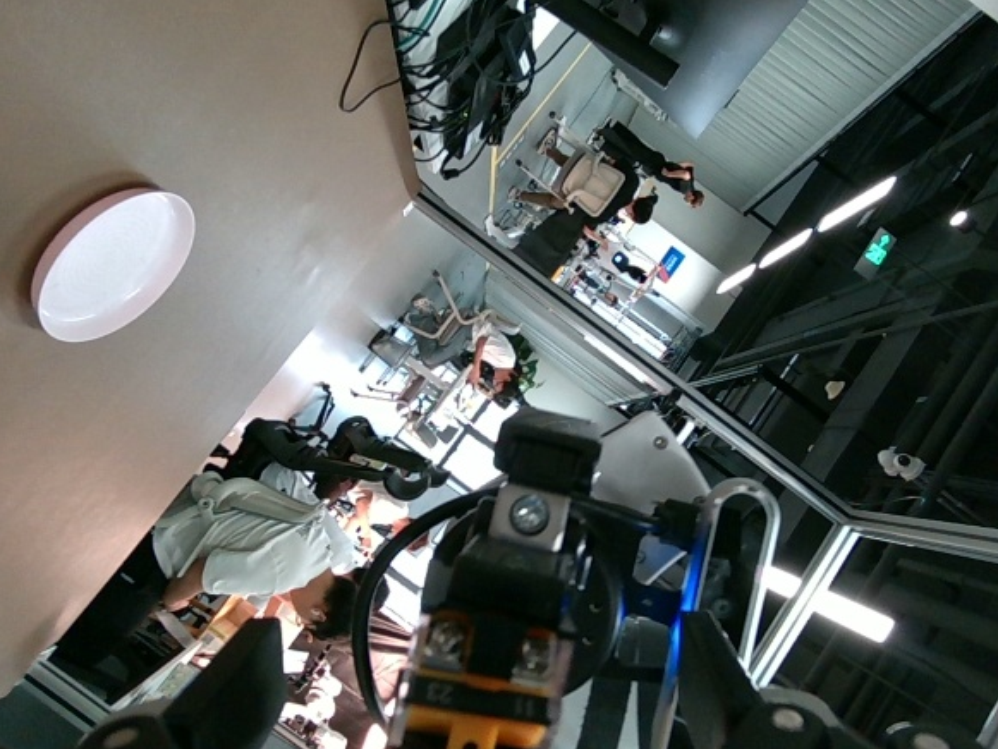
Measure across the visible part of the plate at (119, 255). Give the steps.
Actual size ≈ 18.2 cm
Edges: (44, 329), (178, 196)
Apparent size = √((178 − 44)² + (329 − 196)²) = 189 px
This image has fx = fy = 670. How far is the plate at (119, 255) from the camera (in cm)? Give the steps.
Depth = focal length × actual size / apparent size = 670 × 18.2 / 189 = 64.5 cm
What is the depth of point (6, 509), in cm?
81.4
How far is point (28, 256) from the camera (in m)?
0.58
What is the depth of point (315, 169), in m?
0.96
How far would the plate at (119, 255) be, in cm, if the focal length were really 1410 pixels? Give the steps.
Depth = focal length × actual size / apparent size = 1410 × 18.2 / 189 = 135.8 cm
